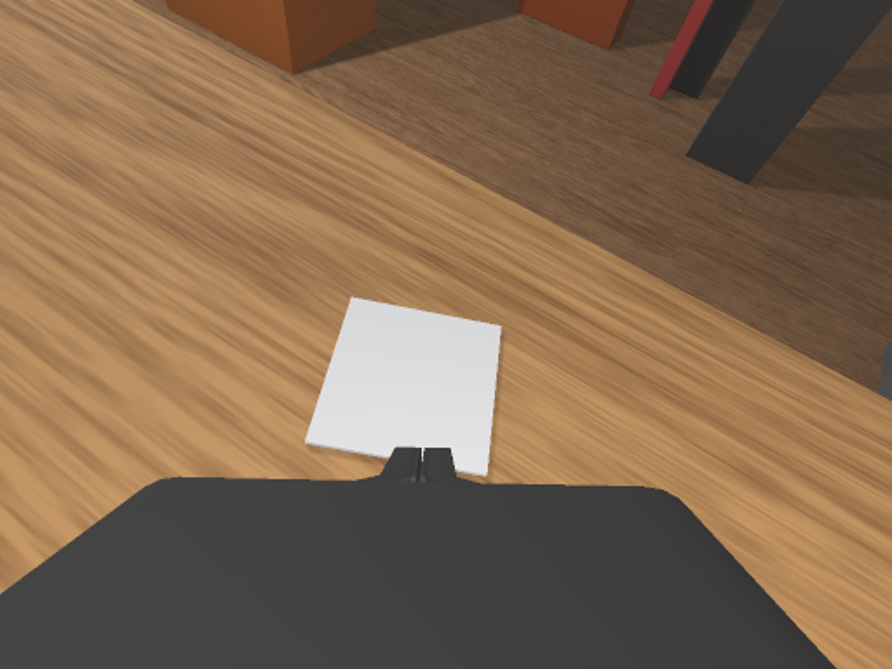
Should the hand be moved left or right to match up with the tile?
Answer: left
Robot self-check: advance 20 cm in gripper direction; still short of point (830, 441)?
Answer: no
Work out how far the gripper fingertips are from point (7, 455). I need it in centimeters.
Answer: 19.2 cm
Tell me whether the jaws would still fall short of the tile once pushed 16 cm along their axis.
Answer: no
